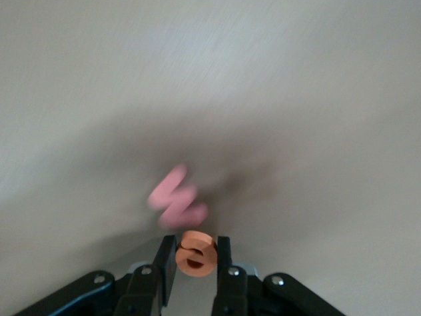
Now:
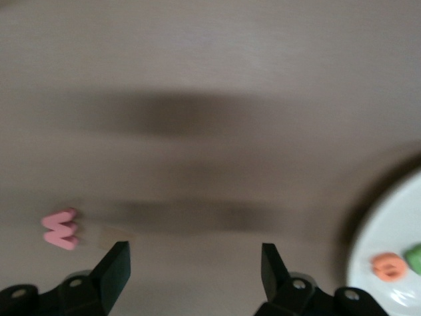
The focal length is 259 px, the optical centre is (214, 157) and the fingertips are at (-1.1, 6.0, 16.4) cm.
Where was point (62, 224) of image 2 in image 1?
[175, 193]
